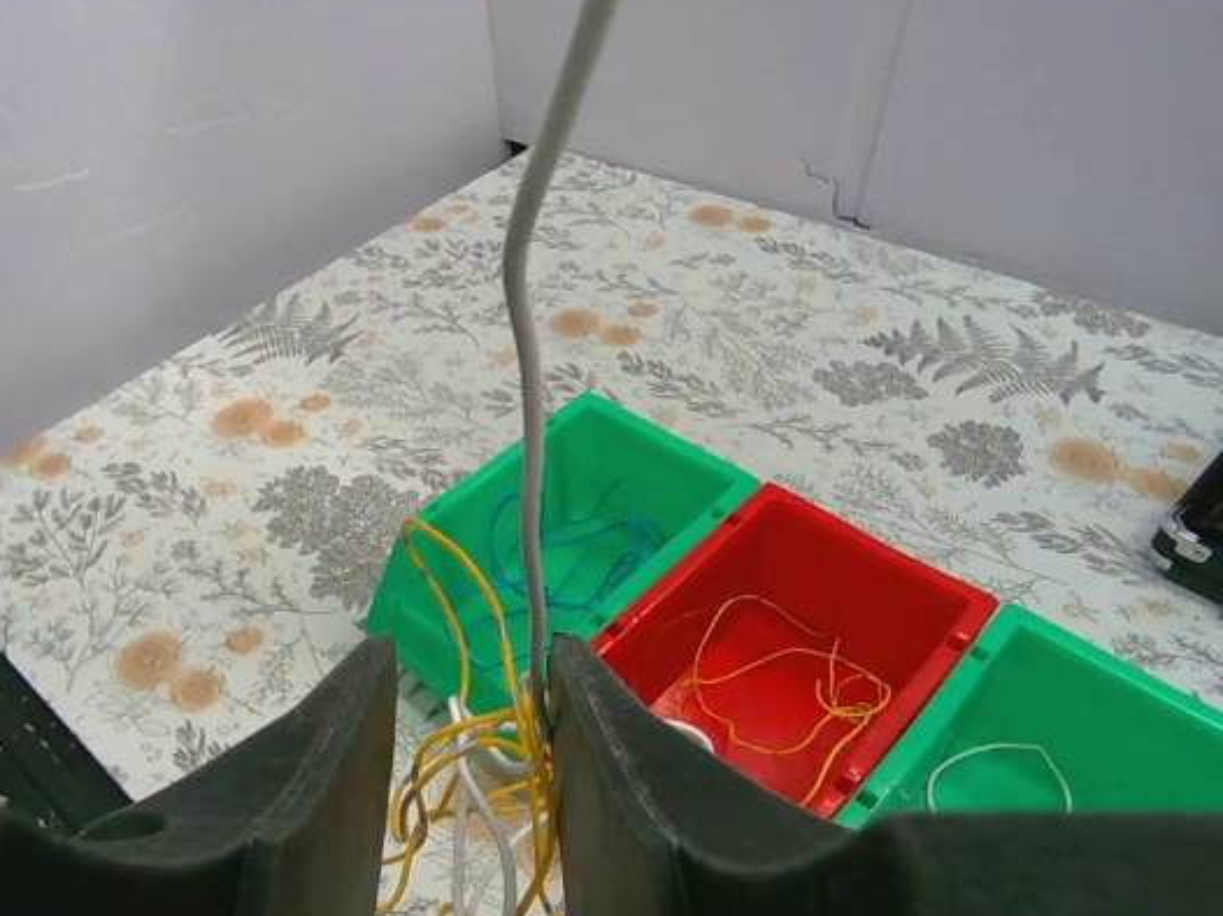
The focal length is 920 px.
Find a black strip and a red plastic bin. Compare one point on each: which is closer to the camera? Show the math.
Black strip: pixel (43, 773), depth ≈ 48.1 cm
Red plastic bin: pixel (905, 621), depth ≈ 42.2 cm
Depths: 42.2 < 48.1
Closer to the camera: red plastic bin
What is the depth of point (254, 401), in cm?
68.8
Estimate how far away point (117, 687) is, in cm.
51.3
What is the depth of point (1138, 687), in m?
0.357
